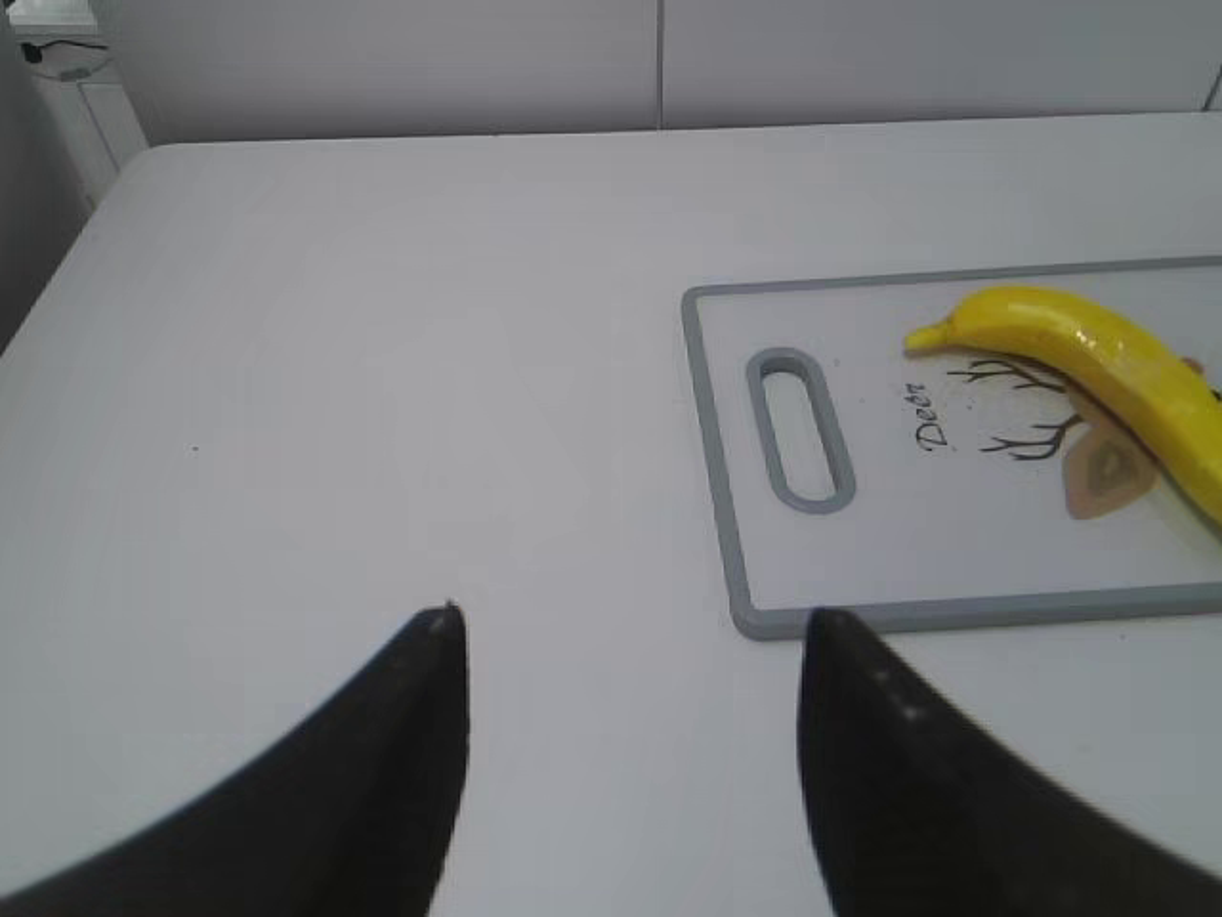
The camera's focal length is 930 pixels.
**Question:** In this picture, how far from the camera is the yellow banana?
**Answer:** The yellow banana sits about 432 millimeters away.

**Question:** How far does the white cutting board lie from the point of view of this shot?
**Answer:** Roughly 424 millimeters from the viewpoint.

